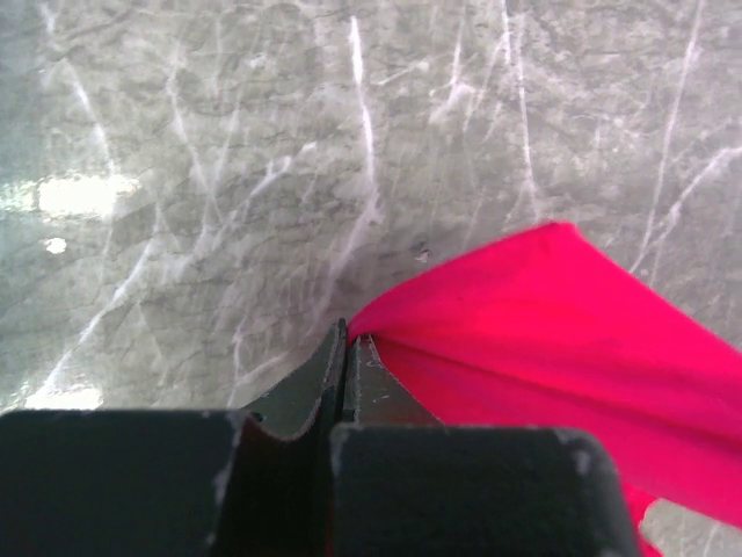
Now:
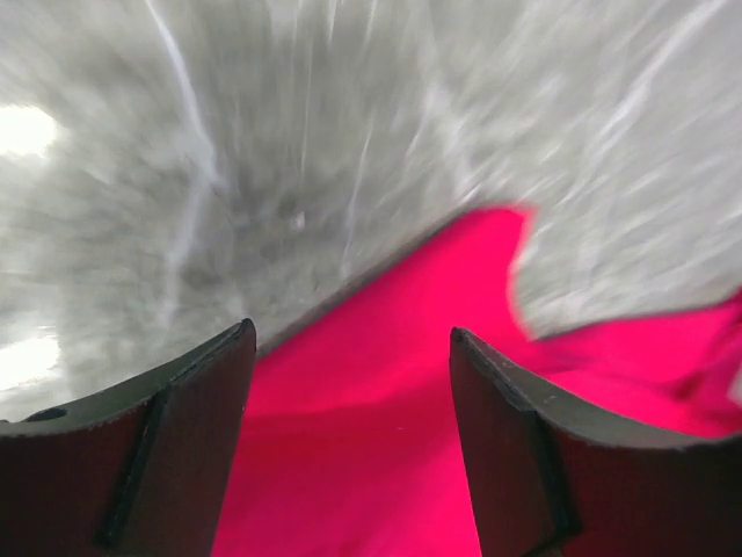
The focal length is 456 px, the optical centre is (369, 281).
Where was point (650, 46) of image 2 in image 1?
[691, 171]
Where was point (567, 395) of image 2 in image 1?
on the gripper
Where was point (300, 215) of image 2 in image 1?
[425, 252]
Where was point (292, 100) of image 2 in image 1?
[434, 168]
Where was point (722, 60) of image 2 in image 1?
out of view
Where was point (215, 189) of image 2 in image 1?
[372, 221]
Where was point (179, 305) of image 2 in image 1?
[329, 304]
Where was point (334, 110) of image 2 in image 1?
[460, 180]
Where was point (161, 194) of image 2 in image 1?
[337, 218]
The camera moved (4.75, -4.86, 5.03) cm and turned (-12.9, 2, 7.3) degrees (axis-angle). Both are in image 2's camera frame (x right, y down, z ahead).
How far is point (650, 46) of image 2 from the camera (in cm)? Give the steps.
In image 1: (691, 171)
Lens distortion: small
Corrected for the turn = (691, 171) rotated by (12.9, -2, -7.3) degrees = (672, 15)
Disparity in y = 15 - 46 = -31 px
Pixels from centre = 15 - 281 = -266 px
Depth = (focal length * move down - pixels from centre * move ahead) / disparity = (456 * (-4.86) - (-266) * 5.03) / (-31) = (-2216.16 - (-1337.98)) / (-31) = -878.18 / (-31) = 28.3 cm
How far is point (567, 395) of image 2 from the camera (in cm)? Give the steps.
In image 1: it moves with the camera, so can't triangulate
Depth by eye ≈ 9.1 cm
